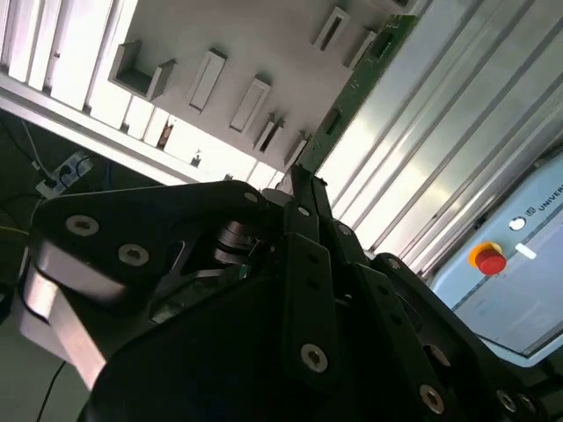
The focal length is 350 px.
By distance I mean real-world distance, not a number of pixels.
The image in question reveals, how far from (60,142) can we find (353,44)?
1.237m

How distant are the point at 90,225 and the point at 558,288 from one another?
1.754ft

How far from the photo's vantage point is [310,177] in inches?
6.45

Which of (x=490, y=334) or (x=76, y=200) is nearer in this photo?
(x=76, y=200)

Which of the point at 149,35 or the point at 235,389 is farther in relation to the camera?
the point at 149,35

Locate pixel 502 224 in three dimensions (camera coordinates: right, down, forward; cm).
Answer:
(24.6, 1.8, 38.2)

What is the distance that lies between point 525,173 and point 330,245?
1.178ft

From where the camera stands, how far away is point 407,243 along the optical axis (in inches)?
17.08

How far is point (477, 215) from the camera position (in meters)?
0.413

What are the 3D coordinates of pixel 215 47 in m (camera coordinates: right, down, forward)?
(-0.059, -0.147, 0.316)

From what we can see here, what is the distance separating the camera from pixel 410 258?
17.51 inches

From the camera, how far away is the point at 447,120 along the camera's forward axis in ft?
1.176

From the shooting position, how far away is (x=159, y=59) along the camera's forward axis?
12.67 inches

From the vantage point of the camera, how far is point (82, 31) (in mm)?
317

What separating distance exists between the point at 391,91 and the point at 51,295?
34.3cm

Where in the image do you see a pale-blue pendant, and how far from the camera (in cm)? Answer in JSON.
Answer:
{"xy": [519, 300], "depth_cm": 43.8}

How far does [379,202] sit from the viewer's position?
1.330 feet

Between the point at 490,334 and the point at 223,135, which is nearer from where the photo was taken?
the point at 223,135
